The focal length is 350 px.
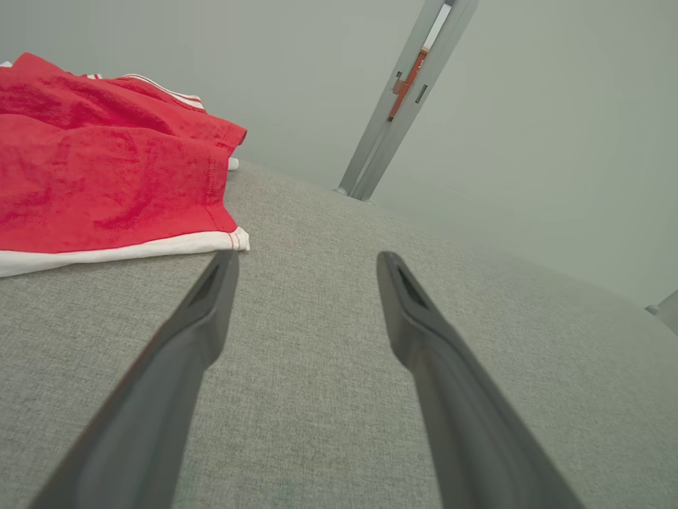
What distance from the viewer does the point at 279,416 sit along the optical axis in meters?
0.20

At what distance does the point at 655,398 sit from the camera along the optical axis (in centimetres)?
38.6

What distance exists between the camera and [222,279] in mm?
89

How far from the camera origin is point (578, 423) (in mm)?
298

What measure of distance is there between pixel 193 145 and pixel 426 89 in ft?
1.74

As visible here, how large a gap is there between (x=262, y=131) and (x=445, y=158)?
0.39 metres

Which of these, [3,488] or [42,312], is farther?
[42,312]

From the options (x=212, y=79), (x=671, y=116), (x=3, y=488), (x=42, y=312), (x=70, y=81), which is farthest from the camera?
(x=671, y=116)

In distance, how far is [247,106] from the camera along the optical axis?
66.2 cm

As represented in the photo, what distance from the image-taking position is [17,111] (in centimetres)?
23.3

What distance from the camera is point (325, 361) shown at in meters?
0.23

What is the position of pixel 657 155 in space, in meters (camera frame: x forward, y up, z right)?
(0.782, 0.212, 0.676)

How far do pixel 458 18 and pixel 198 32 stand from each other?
0.46 metres

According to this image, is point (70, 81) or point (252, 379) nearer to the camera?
point (252, 379)

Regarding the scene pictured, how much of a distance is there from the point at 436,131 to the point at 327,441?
661 millimetres

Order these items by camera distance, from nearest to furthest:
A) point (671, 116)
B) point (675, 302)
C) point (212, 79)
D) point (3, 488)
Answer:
1. point (3, 488)
2. point (212, 79)
3. point (671, 116)
4. point (675, 302)

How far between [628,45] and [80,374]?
3.029ft

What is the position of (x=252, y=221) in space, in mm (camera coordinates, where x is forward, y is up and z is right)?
(314, 31, -80)

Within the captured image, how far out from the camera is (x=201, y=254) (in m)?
0.26

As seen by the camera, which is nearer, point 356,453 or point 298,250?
point 356,453

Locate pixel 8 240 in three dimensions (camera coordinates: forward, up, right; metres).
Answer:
(0.185, 0.009, -0.203)

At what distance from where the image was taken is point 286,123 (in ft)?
2.26

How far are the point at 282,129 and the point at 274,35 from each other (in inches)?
6.64
